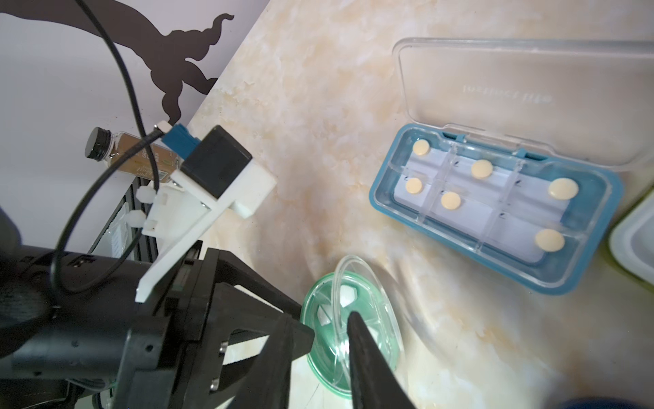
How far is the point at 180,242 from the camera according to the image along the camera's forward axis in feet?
0.38

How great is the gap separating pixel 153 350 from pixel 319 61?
0.28 m

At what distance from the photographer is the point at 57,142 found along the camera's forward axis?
1.214 feet

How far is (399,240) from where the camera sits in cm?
17.2

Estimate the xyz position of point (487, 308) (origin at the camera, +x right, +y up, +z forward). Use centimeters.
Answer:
(10.0, -6.1, 13.6)

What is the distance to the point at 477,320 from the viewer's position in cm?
13.7

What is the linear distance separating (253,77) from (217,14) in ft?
0.46

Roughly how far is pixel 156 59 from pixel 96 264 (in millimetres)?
369

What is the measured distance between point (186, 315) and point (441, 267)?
6.04 inches

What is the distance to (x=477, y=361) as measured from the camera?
13.3cm

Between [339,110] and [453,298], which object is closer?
[453,298]

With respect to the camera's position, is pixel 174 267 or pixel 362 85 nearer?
pixel 174 267

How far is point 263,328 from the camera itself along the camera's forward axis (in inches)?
5.38

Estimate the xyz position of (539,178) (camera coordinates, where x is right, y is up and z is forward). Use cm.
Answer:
(12.9, 1.1, 13.4)

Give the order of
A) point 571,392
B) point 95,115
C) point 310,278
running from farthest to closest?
point 95,115 → point 310,278 → point 571,392

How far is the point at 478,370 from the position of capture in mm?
132

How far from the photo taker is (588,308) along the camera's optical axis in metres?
0.12

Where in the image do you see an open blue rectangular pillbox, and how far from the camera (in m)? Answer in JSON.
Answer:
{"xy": [491, 208], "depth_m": 0.142}
